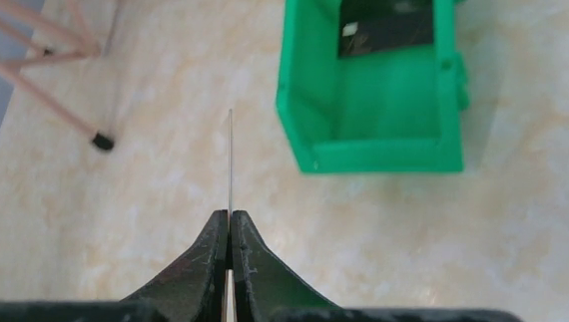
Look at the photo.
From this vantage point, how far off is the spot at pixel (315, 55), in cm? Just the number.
35.5
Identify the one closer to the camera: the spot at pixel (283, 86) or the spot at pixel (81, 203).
spot at pixel (283, 86)
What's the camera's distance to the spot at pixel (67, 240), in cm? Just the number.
52.2
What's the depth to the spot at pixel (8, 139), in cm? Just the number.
64.4
